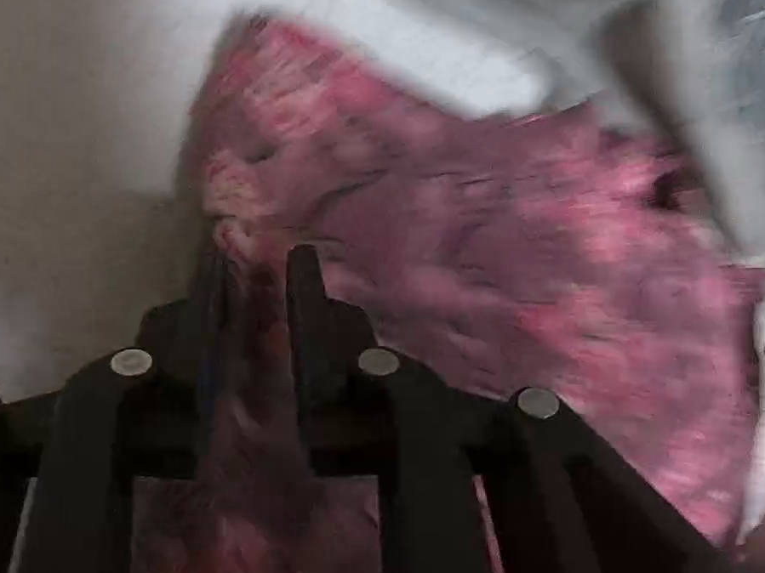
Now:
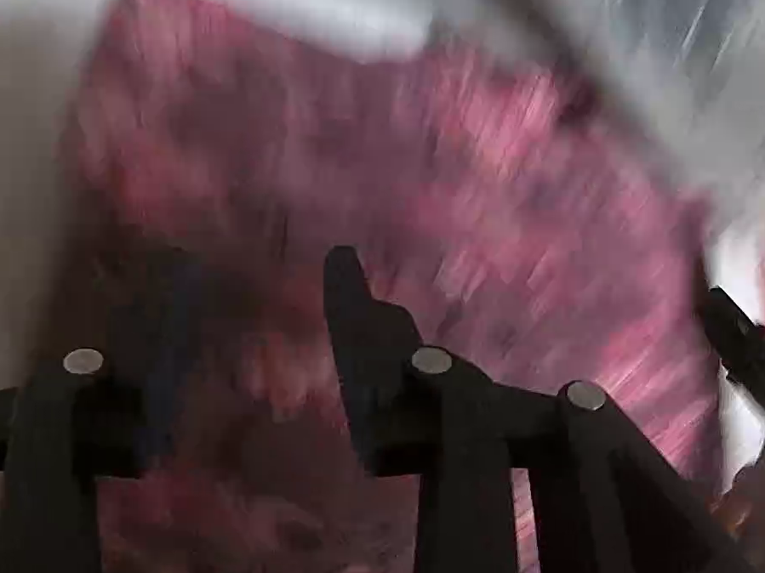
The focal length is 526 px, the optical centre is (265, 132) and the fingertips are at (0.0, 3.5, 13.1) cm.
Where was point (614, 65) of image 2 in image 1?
[714, 149]
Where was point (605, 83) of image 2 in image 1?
[702, 166]
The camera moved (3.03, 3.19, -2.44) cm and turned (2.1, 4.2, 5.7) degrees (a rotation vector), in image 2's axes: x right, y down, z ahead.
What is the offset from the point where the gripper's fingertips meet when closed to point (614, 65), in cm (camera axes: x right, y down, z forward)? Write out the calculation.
Match in image 1: (714, 149)
Lens distortion: too large to triangulate
Depth ≈ 25.0 cm
Right of the camera ≈ 20.0 cm
Down from the camera ≈ -3.8 cm
Offset = (right, down, depth) - fingertips = (20.0, -3.8, 25.0) - (0.0, 3.5, 13.1) = (20.0, -7.3, 11.9) cm
If I closed now, would that point be between the fingertips? no
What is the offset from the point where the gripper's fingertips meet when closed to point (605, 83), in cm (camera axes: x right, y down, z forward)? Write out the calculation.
Match in image 1: (702, 166)
Lens distortion: too large to triangulate
Depth ≈ 26.0 cm
Right of the camera ≈ 19.9 cm
Down from the camera ≈ -2.9 cm
Offset = (right, down, depth) - fingertips = (19.9, -2.9, 26.0) - (0.0, 3.5, 13.1) = (19.9, -6.4, 12.9) cm
If I closed now, would that point be between the fingertips? no
